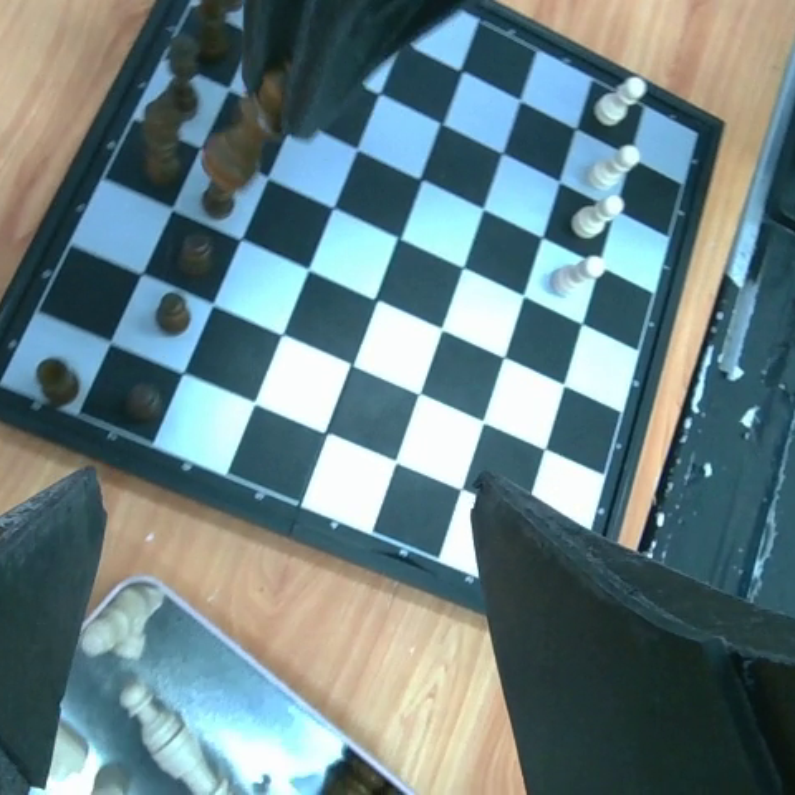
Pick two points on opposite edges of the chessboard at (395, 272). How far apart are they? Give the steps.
True span: about 31.3 cm
Endpoints: (83, 146), (656, 377)
Span in the image = sqrt((656 - 83)^2 + (377 - 146)^2) = 618 px
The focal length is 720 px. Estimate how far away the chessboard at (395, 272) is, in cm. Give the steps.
Distance from the camera = focal length * true span / span in the image = 720 * 31.3 / 618 = 36.5 cm
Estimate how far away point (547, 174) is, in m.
0.386
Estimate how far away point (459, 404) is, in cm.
35.3
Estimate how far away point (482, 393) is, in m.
0.357
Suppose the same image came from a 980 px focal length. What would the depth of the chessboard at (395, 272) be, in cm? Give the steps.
Distance from the camera = focal length * true span / span in the image = 980 * 31.3 / 618 = 49.6 cm
